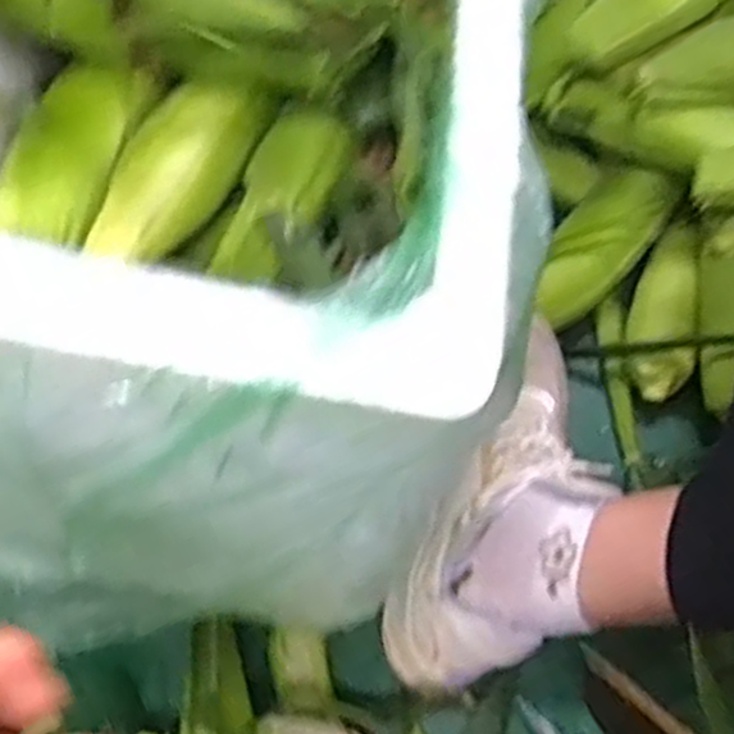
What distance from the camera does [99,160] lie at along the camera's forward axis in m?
0.53

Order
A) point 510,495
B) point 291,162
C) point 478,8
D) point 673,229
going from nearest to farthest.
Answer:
point 478,8, point 291,162, point 510,495, point 673,229

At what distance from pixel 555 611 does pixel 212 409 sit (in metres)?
0.32

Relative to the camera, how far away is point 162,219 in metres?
0.52

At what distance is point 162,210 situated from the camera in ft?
1.70

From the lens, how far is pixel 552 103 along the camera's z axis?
0.68 metres

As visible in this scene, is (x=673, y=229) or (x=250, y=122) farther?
(x=673, y=229)

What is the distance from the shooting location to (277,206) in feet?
1.69

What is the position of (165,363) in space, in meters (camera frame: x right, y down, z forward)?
(-0.071, -0.001, 0.348)

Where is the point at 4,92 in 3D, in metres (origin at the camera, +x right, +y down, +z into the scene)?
(-0.188, -0.141, 0.520)

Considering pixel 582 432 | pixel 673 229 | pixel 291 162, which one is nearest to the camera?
pixel 291 162

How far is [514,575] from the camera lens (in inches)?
24.24

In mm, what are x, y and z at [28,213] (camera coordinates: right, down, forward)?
(-170, -77, 503)

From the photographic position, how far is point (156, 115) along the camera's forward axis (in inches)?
21.08

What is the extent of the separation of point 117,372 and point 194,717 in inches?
14.46

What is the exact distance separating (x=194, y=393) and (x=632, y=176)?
1.484 ft

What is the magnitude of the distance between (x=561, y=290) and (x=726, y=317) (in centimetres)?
13.3

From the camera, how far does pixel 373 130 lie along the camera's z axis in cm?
52.1

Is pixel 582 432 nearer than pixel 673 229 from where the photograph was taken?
No

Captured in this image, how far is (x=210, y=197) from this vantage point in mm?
524

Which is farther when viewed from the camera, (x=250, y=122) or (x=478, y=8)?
(x=250, y=122)

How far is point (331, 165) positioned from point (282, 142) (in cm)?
3.0

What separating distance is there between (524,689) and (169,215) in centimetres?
40.2
